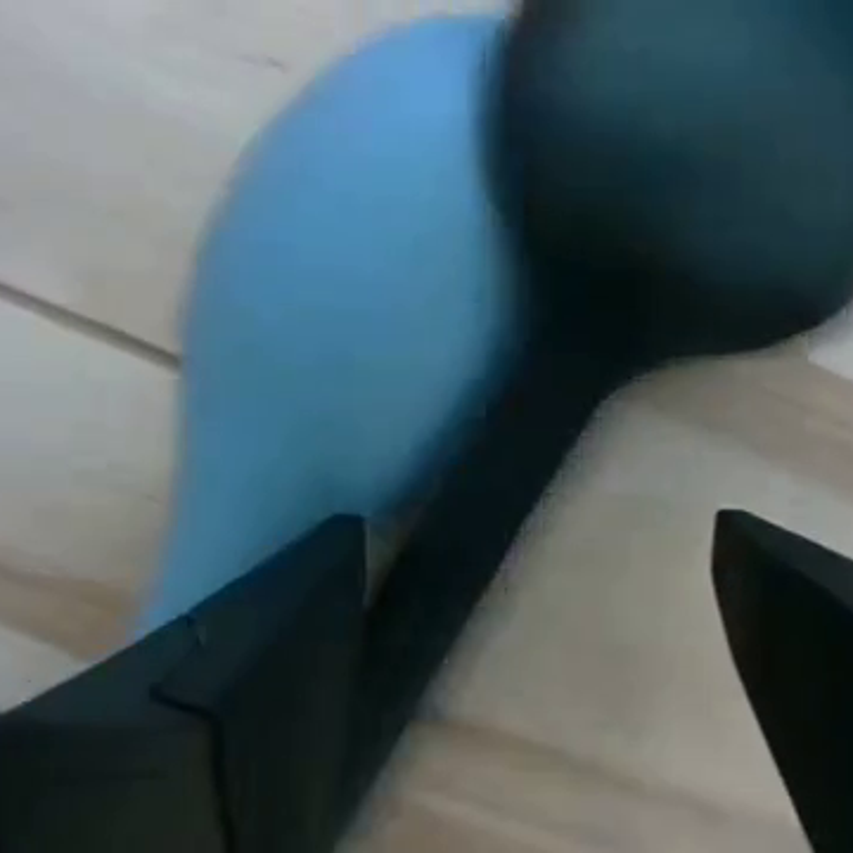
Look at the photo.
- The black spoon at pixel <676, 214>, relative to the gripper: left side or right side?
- Right.
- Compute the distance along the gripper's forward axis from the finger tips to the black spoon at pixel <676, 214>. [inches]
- 0.3 inches.
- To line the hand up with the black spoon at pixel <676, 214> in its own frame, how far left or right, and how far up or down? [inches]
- Right: 0.6 inches and up: 1.8 inches.
